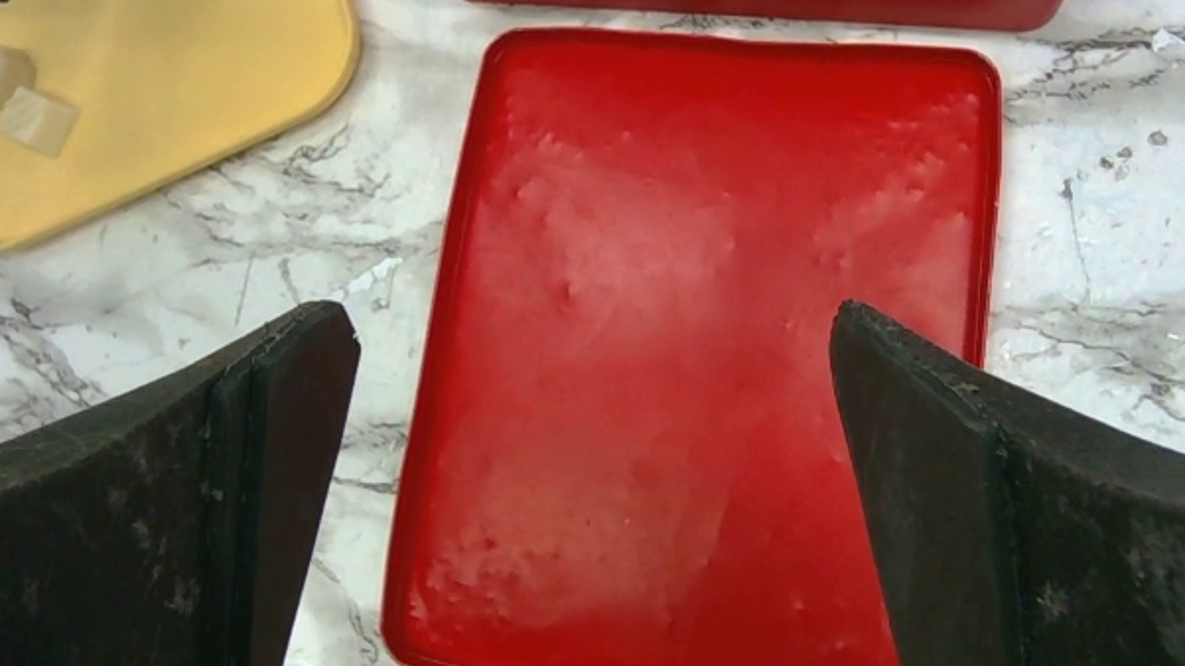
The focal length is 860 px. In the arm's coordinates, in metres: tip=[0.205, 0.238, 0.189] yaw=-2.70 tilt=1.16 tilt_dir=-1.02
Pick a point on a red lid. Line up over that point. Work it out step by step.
Red lid: pixel (702, 389)
Going straight down, the gripper lands at: (725, 389)
Offset right in the picture ≈ -0.009 m
Offset up in the picture ≈ 0.001 m
Picture right, in the arm's axes = (cos(yaw), sin(yaw)) = (cos(-2.70), sin(-2.70)) = (-0.904, -0.427)
Picture up, in the arm's axes = (-sin(yaw), cos(yaw)) = (0.427, -0.904)
Move = offset right * picture right + offset up * picture up = -0.009 * (-0.904, -0.427) + 0.001 * (0.427, -0.904) = (0.009, 0.003) m
Goal = tip + move = (0.205, 0.238) + (0.009, 0.003) = (0.214, 0.241) m
Length of the move = sqrt(0.009^2 + 0.003^2) = 0.009 m
Already lined up (within 0.02 m)? 0.009 < 0.02, so yes
